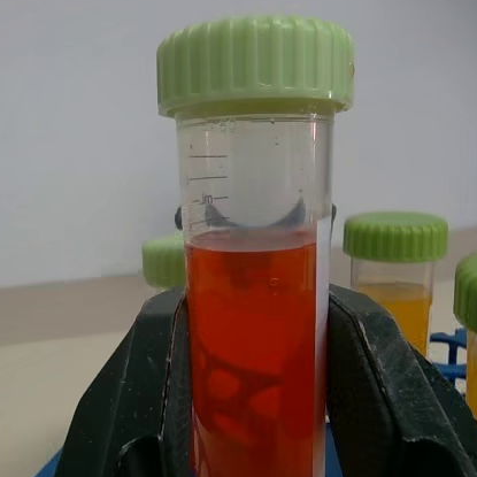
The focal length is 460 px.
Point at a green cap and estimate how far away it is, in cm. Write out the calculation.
Position in the image: (386, 236)
Opposite edges: (344, 237), (447, 237)
Span in the image = 447 - 344 = 103 px
Actual span ≈ 3.5 cm
Depth = focal length * actual span / span in the image = 460 * 3.5 / 103 = 15.6 cm
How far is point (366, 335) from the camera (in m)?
0.07
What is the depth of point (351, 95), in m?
0.07
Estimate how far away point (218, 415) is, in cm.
8.3
